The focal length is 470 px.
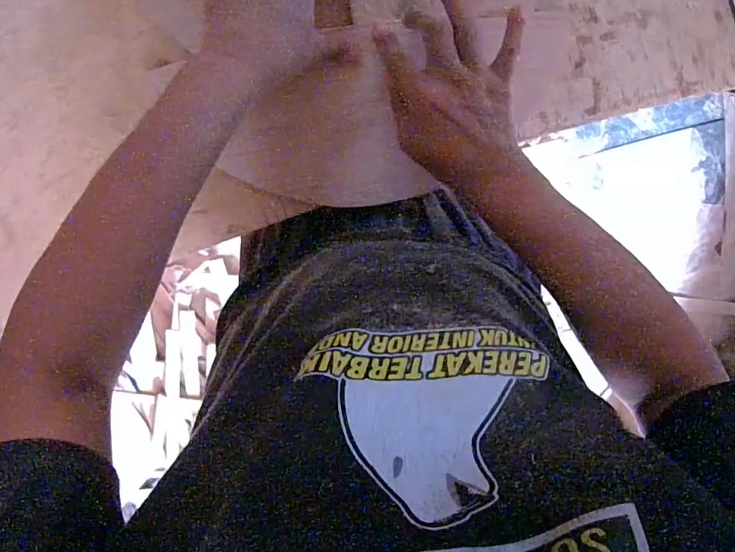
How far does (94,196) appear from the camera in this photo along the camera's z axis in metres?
0.243

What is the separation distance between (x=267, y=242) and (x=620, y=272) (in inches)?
14.19

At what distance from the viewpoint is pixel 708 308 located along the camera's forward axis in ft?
4.915

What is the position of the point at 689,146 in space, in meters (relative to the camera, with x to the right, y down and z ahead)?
(1.075, -0.429, 1.255)

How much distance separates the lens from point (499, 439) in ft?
0.681

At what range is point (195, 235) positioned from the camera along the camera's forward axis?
470 mm

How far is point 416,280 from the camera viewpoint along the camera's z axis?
10.99 inches

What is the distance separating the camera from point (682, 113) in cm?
118.1

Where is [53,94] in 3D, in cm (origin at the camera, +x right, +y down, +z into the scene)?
(-30.4, -17.8, 36.0)

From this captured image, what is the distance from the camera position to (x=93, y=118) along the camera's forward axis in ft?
1.279

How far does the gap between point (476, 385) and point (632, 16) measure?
420 mm

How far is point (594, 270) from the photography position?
12.57 inches

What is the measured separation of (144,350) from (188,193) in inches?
53.89

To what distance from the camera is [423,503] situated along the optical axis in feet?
0.560

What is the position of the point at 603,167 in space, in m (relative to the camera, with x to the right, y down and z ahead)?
(0.728, -0.334, 1.295)

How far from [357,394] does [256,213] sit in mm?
298
